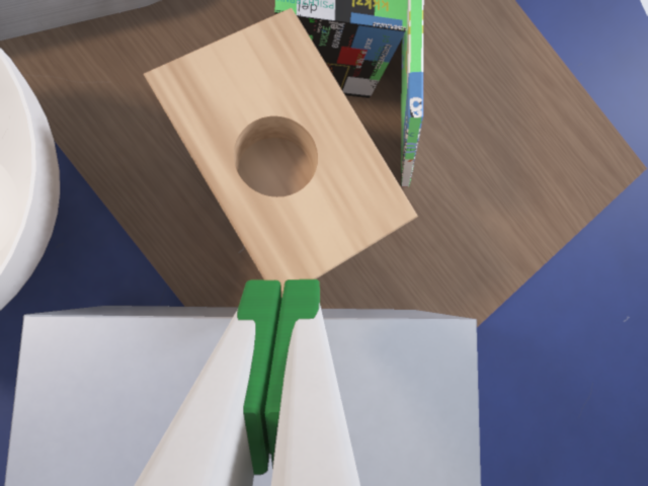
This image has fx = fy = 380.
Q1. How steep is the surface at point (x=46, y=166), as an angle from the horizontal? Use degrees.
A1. 85 degrees

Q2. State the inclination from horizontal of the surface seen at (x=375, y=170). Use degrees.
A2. 0 degrees

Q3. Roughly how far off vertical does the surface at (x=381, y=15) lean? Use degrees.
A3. 90 degrees

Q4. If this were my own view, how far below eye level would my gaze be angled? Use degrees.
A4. 79 degrees

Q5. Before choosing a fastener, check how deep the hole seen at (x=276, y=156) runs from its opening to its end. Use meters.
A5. 0.02 metres

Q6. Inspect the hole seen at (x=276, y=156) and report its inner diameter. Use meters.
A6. 0.03 metres

